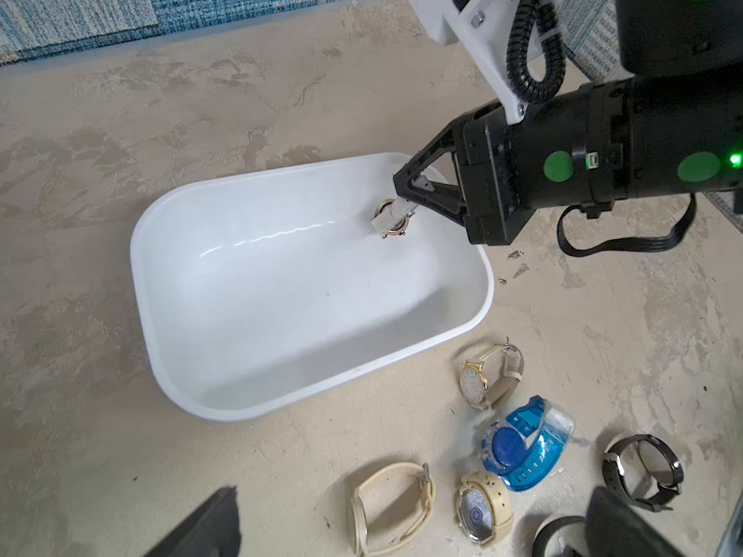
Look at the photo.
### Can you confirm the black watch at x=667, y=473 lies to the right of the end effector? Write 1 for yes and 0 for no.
1

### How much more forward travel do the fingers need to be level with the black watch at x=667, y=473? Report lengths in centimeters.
16.3 cm.

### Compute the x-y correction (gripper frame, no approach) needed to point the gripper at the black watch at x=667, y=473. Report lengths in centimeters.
Right 22.7 cm, down 19.5 cm.

